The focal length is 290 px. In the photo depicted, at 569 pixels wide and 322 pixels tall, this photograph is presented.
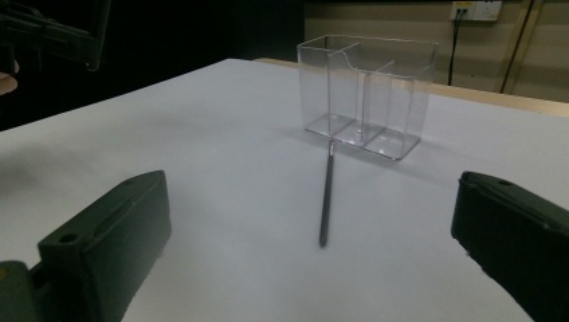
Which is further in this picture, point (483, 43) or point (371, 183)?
point (483, 43)

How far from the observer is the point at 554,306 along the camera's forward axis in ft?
0.203

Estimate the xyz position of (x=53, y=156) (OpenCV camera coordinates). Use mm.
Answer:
(-290, -5, 363)

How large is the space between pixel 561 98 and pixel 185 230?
5.067ft

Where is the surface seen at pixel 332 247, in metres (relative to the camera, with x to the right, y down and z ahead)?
(0.035, 0.063, 0.210)

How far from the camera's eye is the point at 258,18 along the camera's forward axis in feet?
3.766

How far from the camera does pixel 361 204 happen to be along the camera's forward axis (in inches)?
9.58

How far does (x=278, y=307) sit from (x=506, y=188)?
0.472ft

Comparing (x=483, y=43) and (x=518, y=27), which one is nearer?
(x=518, y=27)

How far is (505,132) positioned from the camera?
1.030 ft

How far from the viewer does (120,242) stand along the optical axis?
0.064 m

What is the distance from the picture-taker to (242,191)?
0.272 meters

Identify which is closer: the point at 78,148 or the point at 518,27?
the point at 78,148

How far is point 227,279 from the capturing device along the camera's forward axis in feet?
0.644

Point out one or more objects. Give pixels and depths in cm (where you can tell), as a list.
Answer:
- thin dark stick (326, 195): 25.1 cm
- clear compartmented box (365, 86)

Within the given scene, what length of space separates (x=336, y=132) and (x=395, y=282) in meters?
0.180

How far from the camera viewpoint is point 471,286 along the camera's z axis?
17.5cm

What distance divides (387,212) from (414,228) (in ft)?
0.077
